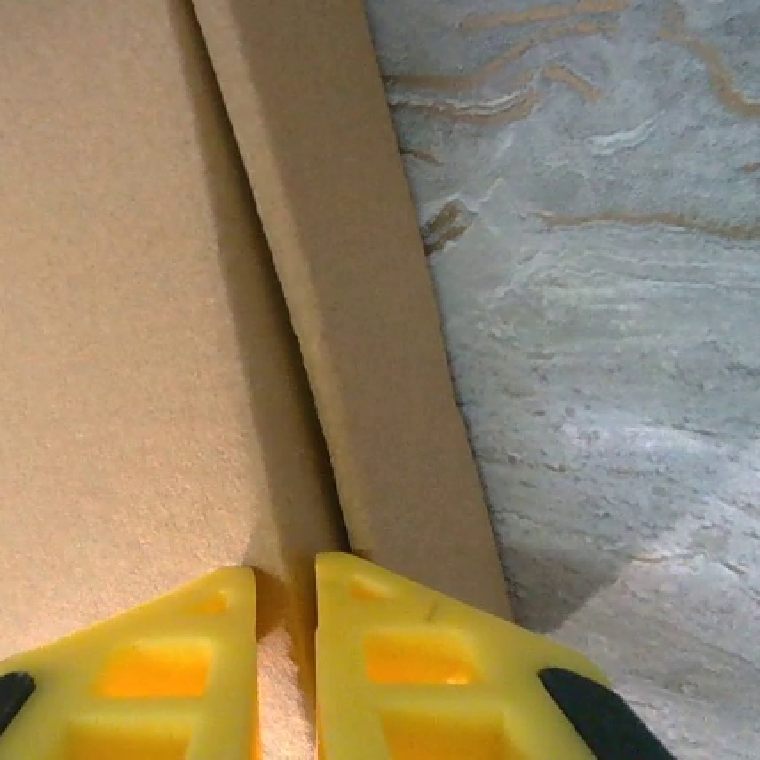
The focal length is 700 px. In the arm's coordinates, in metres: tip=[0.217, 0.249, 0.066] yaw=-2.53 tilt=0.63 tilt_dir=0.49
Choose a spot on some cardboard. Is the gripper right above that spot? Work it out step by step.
Cardboard: pixel (82, 311)
Where the gripper would land: (287, 597)
Offset right in the picture ≈ -0.041 m
Offset up in the picture ≈ 0.032 m
Picture right, in the arm's axes = (cos(yaw), sin(yaw)) = (cos(-2.53), sin(-2.53)) = (-0.819, -0.574)
Picture up, in the arm's axes = (-sin(yaw), cos(yaw)) = (0.574, -0.819)
Move = offset right × picture right + offset up × picture up = -0.041 × (-0.819, -0.574) + 0.032 × (0.574, -0.819) = (0.052, -0.003) m
New position = tip + move = (0.217, 0.249) + (0.052, -0.003) = (0.269, 0.246) m
Length of the move = √(0.052² + (-0.003)²) = 0.052 m
Lined up (within 0.02 m)? 0.052 ≥ 0.02, so no
